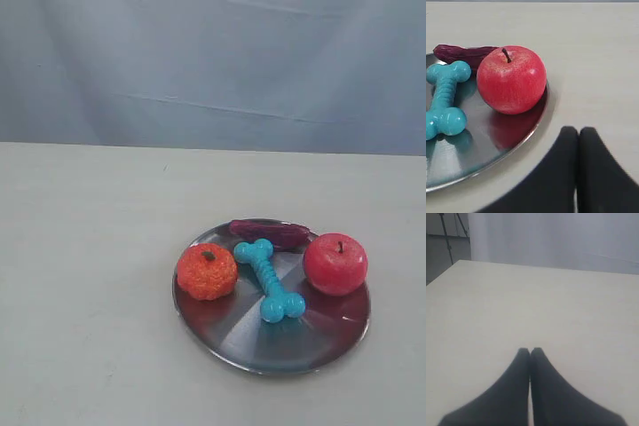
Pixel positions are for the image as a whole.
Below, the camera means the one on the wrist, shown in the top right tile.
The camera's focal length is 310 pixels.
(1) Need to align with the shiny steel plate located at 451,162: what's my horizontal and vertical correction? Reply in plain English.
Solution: The lateral and vertical move bringing the gripper in line with the shiny steel plate located at 451,162 is 12.5 centimeters left and 13.2 centimeters down.
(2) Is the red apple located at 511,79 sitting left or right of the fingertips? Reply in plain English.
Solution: Relative to my fingers, the red apple located at 511,79 is on my left.
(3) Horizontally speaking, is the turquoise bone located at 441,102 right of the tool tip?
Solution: No.
